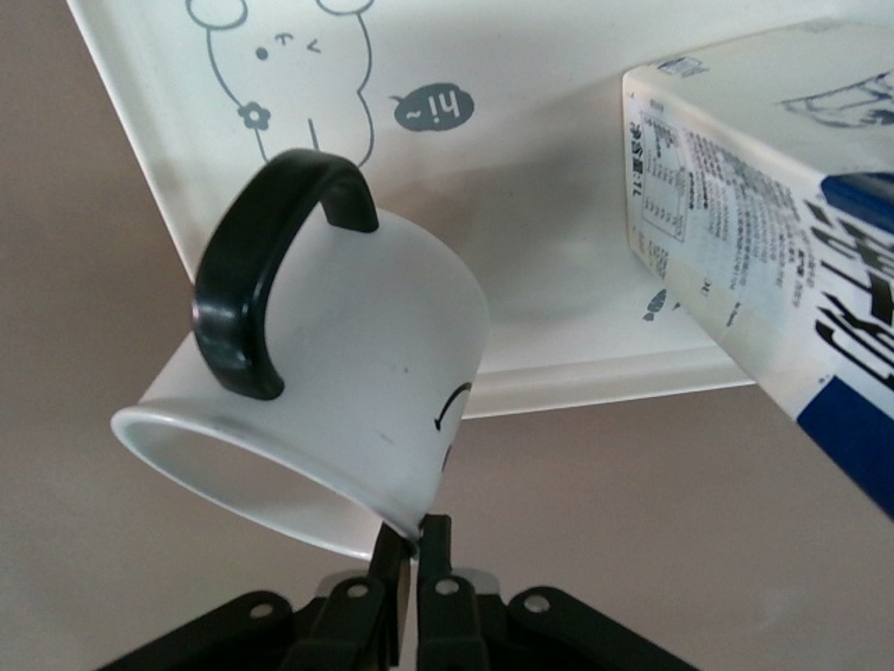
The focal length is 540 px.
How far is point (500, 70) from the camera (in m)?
0.18
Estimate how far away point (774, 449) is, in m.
0.31
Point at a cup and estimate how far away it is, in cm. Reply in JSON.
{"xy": [305, 408], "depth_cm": 12.5}
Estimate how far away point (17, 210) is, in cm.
20.3
